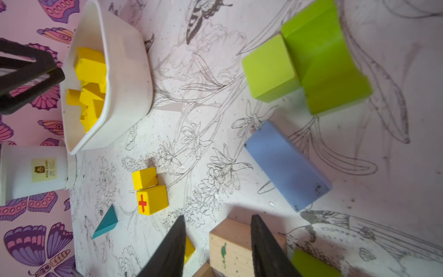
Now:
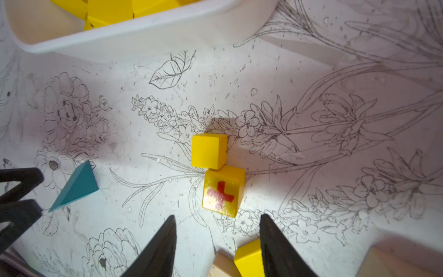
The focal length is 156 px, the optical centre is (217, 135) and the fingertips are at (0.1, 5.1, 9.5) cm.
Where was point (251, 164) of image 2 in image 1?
[167, 180]
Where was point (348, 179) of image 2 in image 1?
[204, 174]
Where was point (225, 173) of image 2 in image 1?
[145, 189]
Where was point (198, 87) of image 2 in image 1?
[141, 143]
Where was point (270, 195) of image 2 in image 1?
[178, 198]
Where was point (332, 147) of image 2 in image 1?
[193, 157]
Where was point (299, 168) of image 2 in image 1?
[184, 175]
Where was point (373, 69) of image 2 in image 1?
[194, 106]
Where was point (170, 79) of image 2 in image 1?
[131, 143]
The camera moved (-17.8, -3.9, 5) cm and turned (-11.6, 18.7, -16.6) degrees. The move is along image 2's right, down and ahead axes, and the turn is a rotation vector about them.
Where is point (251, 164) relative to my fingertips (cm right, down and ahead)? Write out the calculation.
Same point in image 1: (167, 180)
Lens distortion: small
With the camera's turn undone = (167, 180) rotated by (11.6, -18.7, 16.6) degrees = (96, 126)
Disparity in x = 96 - 251 = -155 px
Pixels from centre = 96 - 217 = -121 px
Depth = (focal length · move right - pixels from centre · move ahead) / disparity = (156 · (-17.8) - (-121) · 5) / (-155) = (-2776.8 - (-605)) / (-155) = -2171.8 / (-155) = 14.0 cm
Right of the camera ≈ 3.1 cm
Down from the camera ≈ 2.4 cm
Offset = (right, down, depth) - fingertips = (3.1, 2.4, 14.0) - (0.1, 5.1, 9.5) = (3.0, -2.7, 4.5) cm
Between the fingers? no
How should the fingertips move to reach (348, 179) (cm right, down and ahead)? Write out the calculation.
Same point in image 1: (204, 174)
Lens distortion: small
With the camera's turn undone = (204, 174) rotated by (11.6, -18.7, 16.6) degrees = (144, 131)
Disparity in x = 144 - 348 = -204 px
Pixels from centre = 144 - 217 = -73 px
Depth = (focal length · move right - pixels from centre · move ahead) / disparity = (156 · (-17.8) - (-73) · 5) / (-204) = (-2776.8 - (-365)) / (-204) = -2411.8 / (-204) = 11.8 cm
Right of the camera ≈ 9.9 cm
Down from the camera ≈ 3.1 cm
Offset = (right, down, depth) - fingertips = (9.9, 3.1, 11.8) - (0.1, 5.1, 9.5) = (9.8, -2.0, 2.3) cm
Between the fingers? no
